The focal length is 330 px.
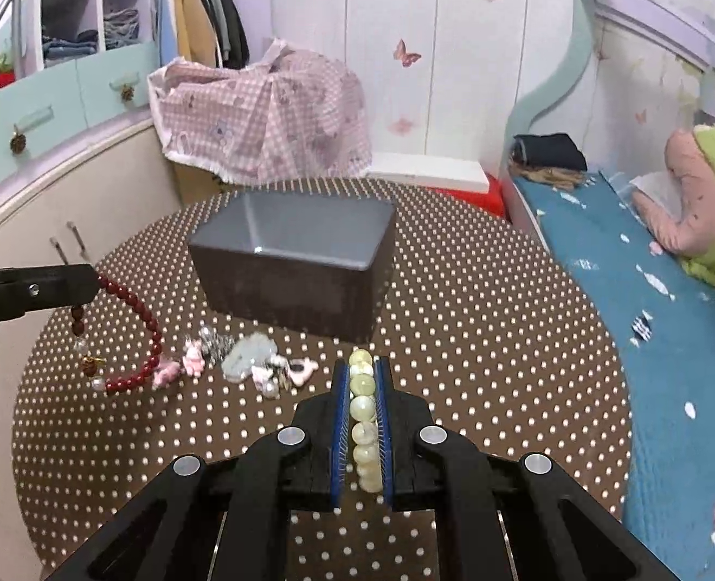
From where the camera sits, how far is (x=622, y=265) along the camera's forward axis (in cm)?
80.2

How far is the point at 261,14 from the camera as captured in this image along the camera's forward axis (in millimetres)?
1119

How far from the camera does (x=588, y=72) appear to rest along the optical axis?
1.046m

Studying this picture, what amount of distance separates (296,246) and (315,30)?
154.8 cm

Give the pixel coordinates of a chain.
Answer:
(252, 365)

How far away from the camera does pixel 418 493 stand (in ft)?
0.203

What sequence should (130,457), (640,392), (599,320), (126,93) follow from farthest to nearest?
(126,93)
(640,392)
(599,320)
(130,457)

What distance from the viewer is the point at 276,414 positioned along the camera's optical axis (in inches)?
7.90

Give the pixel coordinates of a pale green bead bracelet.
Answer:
(364, 419)

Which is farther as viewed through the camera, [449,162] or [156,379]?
[449,162]

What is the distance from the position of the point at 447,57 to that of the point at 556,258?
104.1cm

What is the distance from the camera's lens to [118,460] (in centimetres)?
16.3

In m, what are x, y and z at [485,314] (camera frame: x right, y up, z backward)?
(0.106, -0.020, -0.265)

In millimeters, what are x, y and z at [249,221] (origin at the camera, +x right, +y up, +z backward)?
(-85, 54, -251)

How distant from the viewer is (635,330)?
60.4cm

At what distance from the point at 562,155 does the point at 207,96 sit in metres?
1.352

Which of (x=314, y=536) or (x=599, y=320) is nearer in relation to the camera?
(x=314, y=536)

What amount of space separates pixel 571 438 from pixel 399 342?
0.475 ft

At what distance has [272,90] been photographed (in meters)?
0.770
